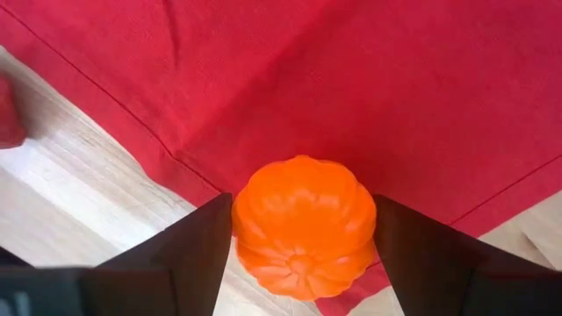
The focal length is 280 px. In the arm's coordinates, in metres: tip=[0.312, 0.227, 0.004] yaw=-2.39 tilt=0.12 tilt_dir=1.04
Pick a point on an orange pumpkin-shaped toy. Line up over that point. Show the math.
Orange pumpkin-shaped toy: at (304, 223)
Spot straight below the gripper: (308, 204)
Gap right in the image ≈ -0.002 m
Gap up in the image ≈ 0.006 m, ignoring height (the point only appears below the landing spot because of the viewpoint)
Image right, in the arm's axes = (cos(yaw), sin(yaw)) = (cos(-2.39), sin(-2.39)) = (-0.731, -0.683)
Image up, in the arm's axes = (-sin(yaw), cos(yaw)) = (0.683, -0.731)
Move = gap right * image right + gap up * image up = -0.002 * (-0.731, -0.683) + 0.006 * (0.683, -0.731) = (0.006, -0.003) m
Goal = tip + move = (0.312, 0.227) + (0.006, -0.003) = (0.318, 0.224) m
Distance to move = sqrt(0.006^2 + (-0.003)^2) = 0.007 m
Lined up before the move (within 0.02 m)? 0.007 < 0.02, so yes
